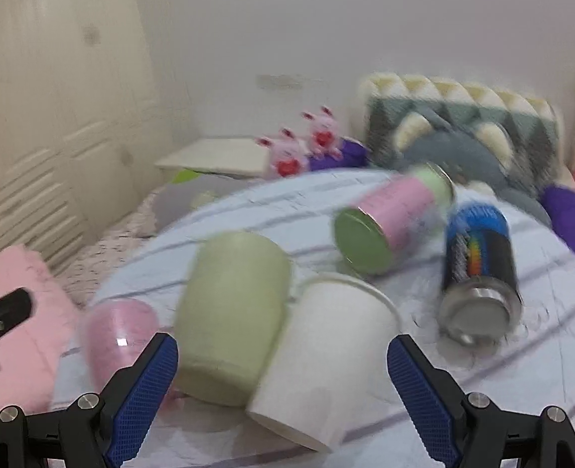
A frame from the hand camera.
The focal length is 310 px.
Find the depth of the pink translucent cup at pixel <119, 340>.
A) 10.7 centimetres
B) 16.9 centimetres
B
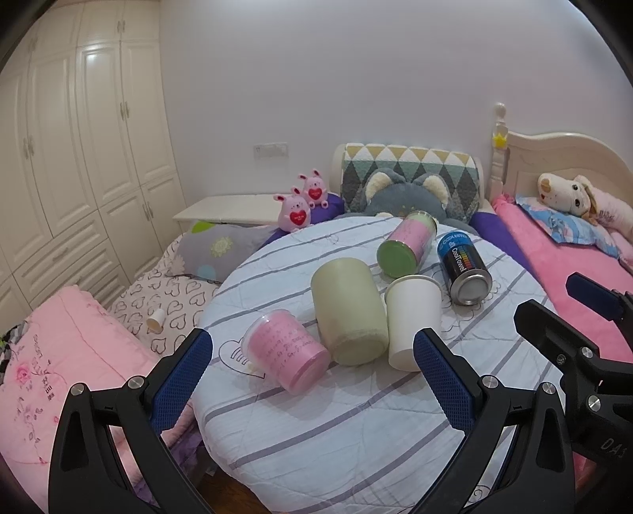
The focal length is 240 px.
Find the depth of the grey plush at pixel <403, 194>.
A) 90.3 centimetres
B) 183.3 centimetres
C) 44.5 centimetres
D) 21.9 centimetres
A
